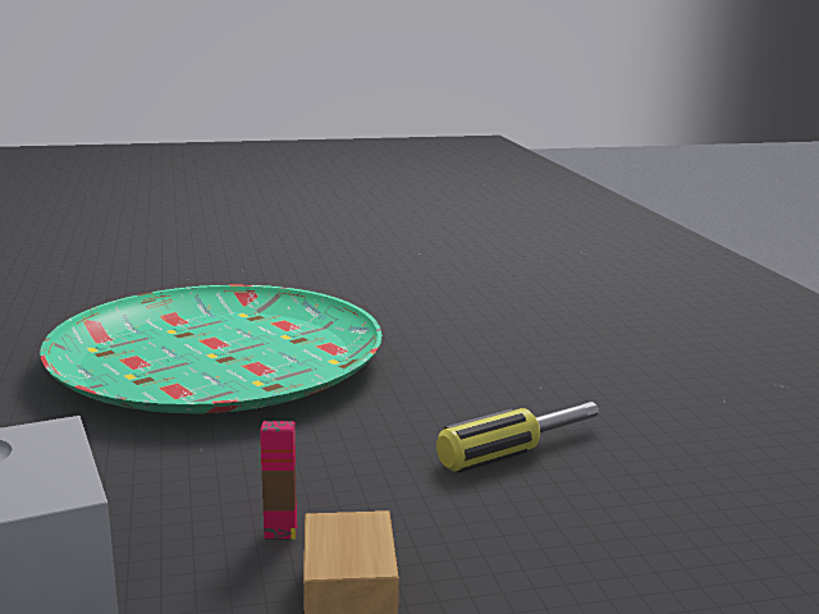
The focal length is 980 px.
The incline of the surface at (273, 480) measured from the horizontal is 90°.
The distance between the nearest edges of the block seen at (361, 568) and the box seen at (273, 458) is 1.0 in.
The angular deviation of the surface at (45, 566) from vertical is 0°.
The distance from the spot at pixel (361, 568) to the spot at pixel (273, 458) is 3.4 in.
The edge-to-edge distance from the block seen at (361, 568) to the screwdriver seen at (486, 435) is 3.7 in.
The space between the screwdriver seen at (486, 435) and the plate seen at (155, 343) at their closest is 3.8 in.
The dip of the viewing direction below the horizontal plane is 19°.
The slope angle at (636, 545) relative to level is 0°.
